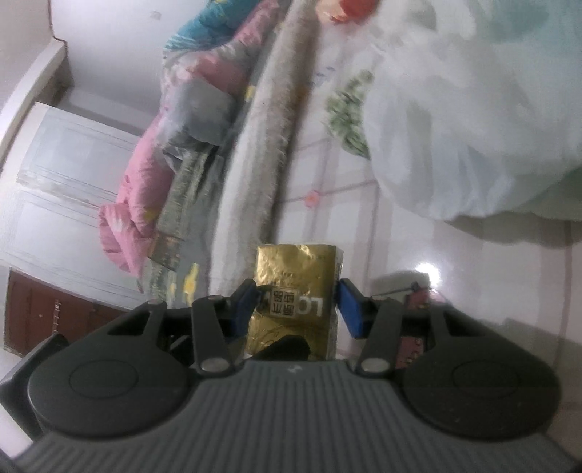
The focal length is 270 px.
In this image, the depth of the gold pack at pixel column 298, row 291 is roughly 124 mm.
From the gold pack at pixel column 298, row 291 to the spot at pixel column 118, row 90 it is 4156 mm.
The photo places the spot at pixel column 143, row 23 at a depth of 1776 mm.
